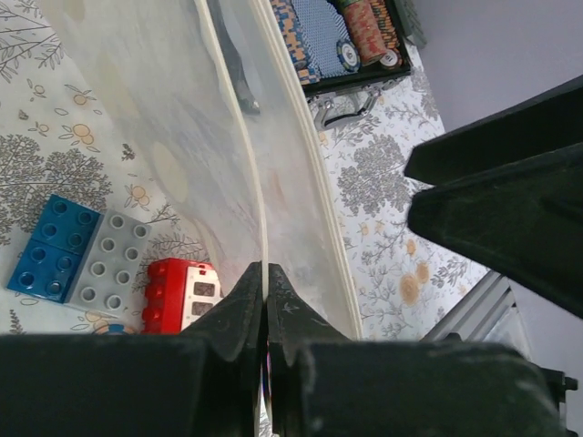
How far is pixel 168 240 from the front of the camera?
0.306 m

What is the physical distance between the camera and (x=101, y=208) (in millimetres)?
277

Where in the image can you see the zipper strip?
[251,182]

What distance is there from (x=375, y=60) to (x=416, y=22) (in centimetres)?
21.1

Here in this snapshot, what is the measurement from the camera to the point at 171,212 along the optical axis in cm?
31.3

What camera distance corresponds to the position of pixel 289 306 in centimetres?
9.8

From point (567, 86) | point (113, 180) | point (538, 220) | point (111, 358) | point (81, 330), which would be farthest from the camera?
point (113, 180)

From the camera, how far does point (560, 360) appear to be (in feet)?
2.210

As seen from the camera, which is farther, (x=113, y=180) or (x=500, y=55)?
(x=500, y=55)

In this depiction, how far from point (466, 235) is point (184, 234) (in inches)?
9.66

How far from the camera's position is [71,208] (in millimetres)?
246

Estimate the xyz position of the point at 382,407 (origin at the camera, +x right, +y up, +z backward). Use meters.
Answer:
(0.007, -0.015, -0.031)

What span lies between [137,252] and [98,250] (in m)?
0.023

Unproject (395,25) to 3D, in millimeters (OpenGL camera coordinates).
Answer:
(136, 253, -523)

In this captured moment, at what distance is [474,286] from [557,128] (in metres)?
0.528

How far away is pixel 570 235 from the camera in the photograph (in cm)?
10.3

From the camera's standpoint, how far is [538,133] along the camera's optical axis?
14.2cm

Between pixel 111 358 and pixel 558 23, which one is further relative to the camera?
pixel 558 23
